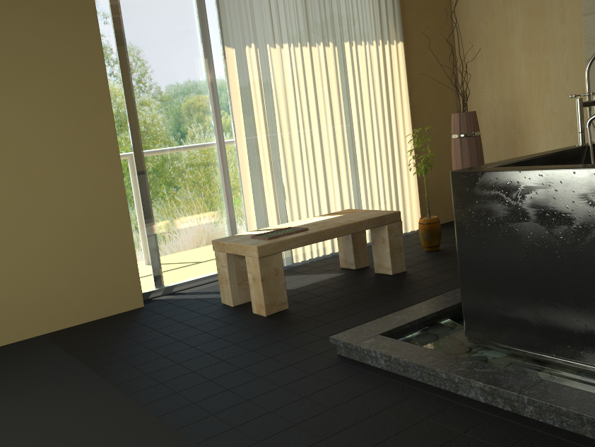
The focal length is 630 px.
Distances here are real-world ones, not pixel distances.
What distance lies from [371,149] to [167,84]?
1742 mm

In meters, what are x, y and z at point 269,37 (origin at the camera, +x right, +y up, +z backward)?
(-0.20, 1.34, -4.48)

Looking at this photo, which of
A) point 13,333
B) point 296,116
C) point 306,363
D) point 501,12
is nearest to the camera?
point 306,363

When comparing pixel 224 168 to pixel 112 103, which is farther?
pixel 224 168

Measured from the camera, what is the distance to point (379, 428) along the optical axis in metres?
2.06

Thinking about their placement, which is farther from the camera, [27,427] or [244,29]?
[244,29]

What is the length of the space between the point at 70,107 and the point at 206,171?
3.53 ft

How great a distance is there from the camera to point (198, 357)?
296 cm

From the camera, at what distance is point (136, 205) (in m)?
4.17

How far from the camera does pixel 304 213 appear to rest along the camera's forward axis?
4.76m

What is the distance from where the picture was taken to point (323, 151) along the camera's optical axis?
4.81 meters

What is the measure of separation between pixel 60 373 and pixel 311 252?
7.38 feet

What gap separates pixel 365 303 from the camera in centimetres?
349

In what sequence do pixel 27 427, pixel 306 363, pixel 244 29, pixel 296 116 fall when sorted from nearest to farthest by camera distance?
pixel 27 427 < pixel 306 363 < pixel 244 29 < pixel 296 116

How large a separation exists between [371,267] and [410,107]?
175 centimetres

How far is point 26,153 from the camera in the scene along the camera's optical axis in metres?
3.59

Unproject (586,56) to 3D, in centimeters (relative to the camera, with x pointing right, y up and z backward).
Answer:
(205, 118, -443)

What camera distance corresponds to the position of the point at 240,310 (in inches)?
145

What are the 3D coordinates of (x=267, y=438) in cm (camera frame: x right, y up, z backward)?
(-10, -71, -208)

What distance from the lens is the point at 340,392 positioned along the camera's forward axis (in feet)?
7.77

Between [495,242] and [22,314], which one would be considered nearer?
[495,242]

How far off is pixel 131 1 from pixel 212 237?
5.51 feet

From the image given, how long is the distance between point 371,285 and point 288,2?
2178 mm
